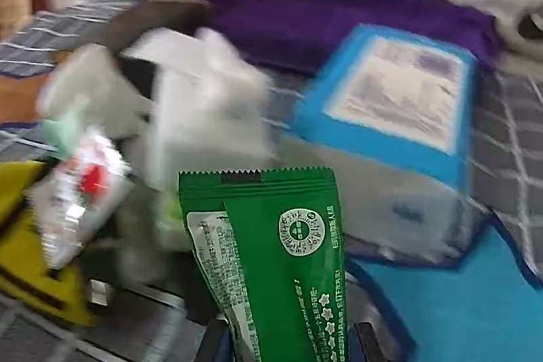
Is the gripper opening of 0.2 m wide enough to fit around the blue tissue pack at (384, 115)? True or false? true
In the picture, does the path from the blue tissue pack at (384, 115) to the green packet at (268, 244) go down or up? down
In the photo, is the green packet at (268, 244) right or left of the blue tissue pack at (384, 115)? left
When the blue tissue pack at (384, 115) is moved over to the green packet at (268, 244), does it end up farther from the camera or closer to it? closer
